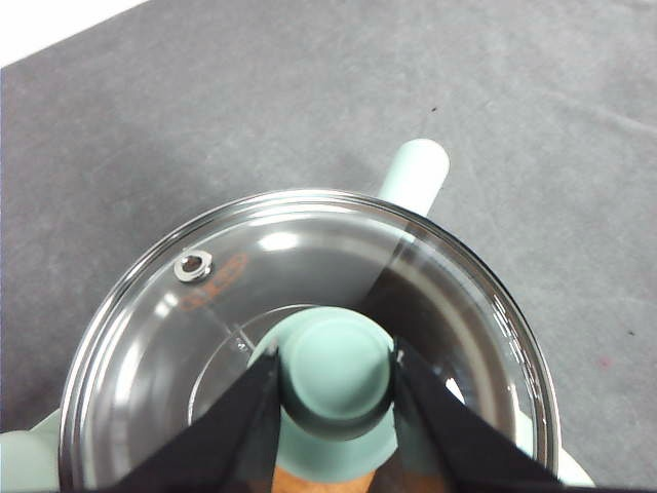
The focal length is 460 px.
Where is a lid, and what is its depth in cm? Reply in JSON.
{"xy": [258, 267], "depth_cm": 18.3}
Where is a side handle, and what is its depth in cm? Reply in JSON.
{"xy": [416, 169], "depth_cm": 26.0}
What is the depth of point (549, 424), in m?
0.155
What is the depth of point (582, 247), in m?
0.385
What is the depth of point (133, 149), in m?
0.386
